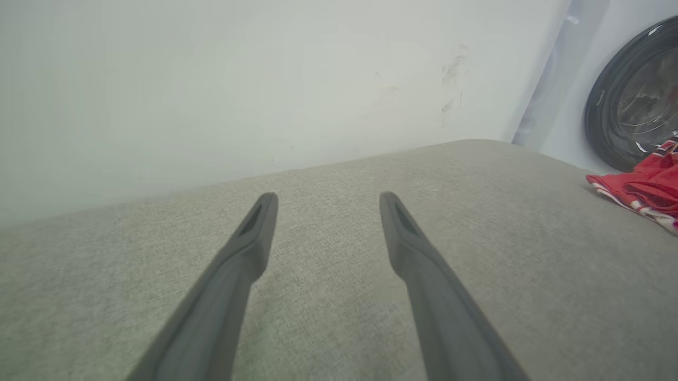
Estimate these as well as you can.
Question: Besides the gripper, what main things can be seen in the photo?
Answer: Grey surface, pale wall, red-and-white cloth, round dark-rimmed door

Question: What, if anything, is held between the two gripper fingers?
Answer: Nothing

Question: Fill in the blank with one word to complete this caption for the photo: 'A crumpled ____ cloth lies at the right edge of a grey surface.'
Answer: Red

Question: How far away does the spot at pixel (x=388, y=108) sit from the point where this was shot? Measure in millimeters. Use a full sentence.
Answer: The range from the camera to the spot at pixel (x=388, y=108) is 558 mm.

